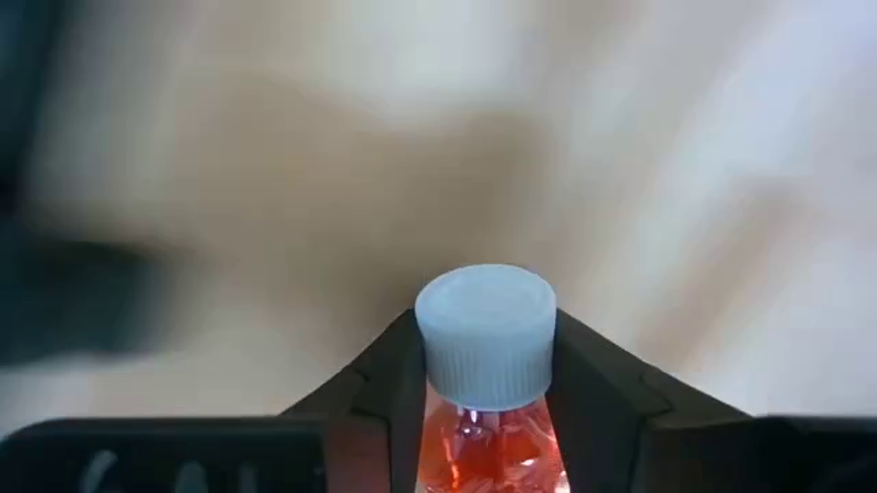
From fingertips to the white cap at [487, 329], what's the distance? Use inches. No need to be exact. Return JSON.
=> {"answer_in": 1}
